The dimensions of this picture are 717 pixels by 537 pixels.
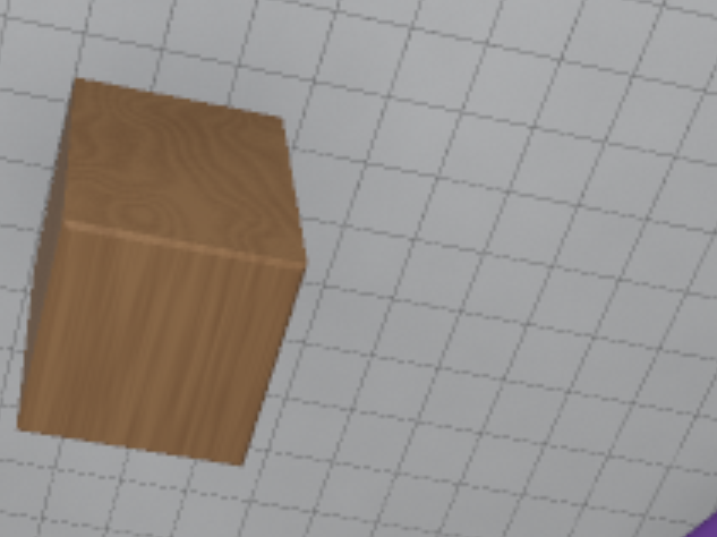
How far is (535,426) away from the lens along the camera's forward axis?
0.326 m

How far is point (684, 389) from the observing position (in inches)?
12.80

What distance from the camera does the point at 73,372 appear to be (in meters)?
0.243

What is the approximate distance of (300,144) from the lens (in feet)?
0.929

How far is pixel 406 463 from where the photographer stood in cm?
32.8

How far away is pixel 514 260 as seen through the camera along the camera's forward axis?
303 millimetres

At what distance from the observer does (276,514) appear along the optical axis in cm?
33.2

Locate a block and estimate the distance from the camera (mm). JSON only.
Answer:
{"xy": [161, 276], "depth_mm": 235}
